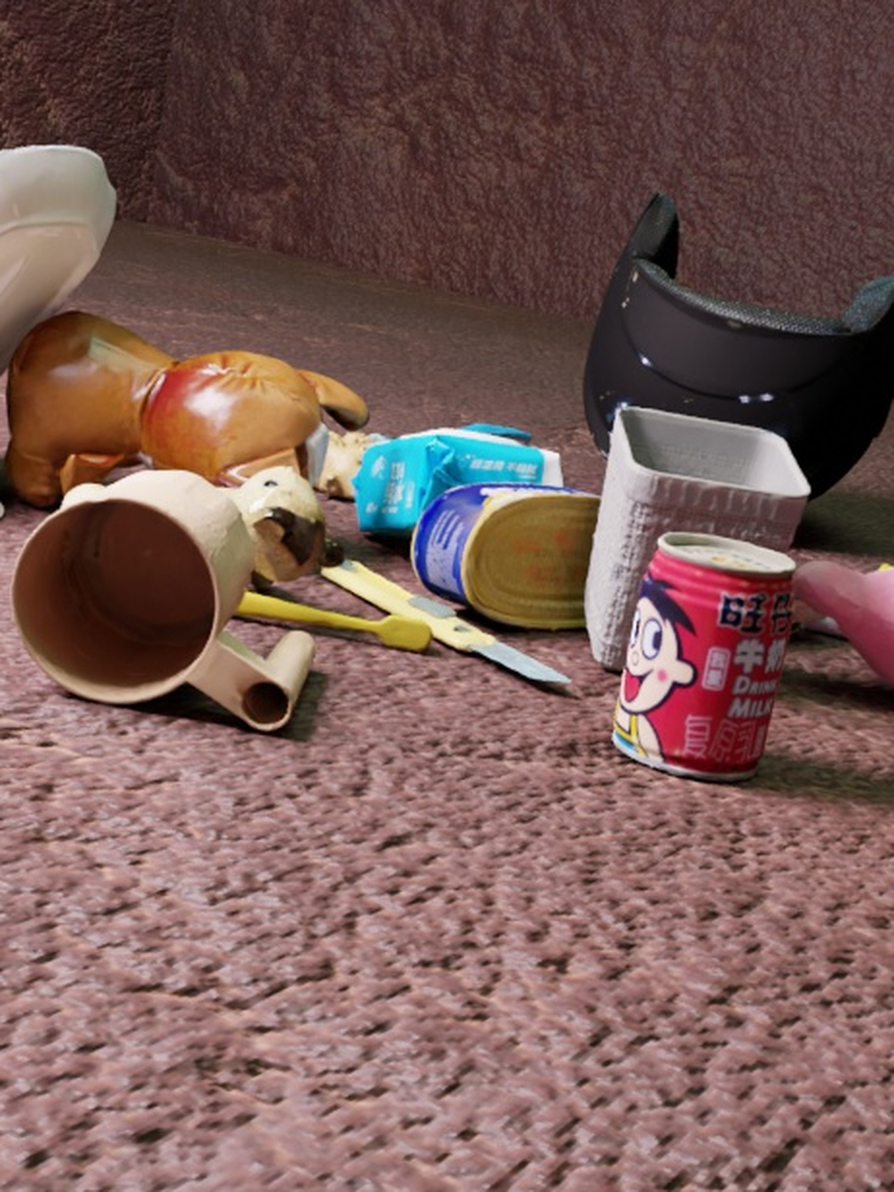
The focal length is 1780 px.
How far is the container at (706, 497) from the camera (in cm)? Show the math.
Edges: (620, 407), (620, 669)
True span across the view ≈ 13.3 cm
Span in the image = 669 - 407 = 262 px
Distance = focal length · true span / span in the image = 1780 · 13.3 / 262 = 90.4 cm
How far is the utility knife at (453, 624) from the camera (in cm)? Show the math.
Edges: (336, 565), (559, 689)
True span across the view ≈ 13.0 cm
Span in the image = √((559 - 336)² + (689 - 565)²) = 255 px
Distance = focal length · true span / span in the image = 1780 · 13.0 / 255 = 90.7 cm
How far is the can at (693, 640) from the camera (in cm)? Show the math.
Edges: (729, 537), (678, 776)
True span across the view ≈ 10.5 cm
Span in the image = √((729 - 678)² + (776 - 537)²) = 244 px
Distance = focal length · true span / span in the image = 1780 · 10.5 / 244 = 76.6 cm
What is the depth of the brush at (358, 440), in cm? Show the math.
Edges: (324, 453), (525, 443)
True span across the view ≈ 14.7 cm
Span in the image = √((525 - 324)² + (453 - 443)²) = 201 px
Distance = focal length · true span / span in the image = 1780 · 14.7 / 201 = 130.2 cm
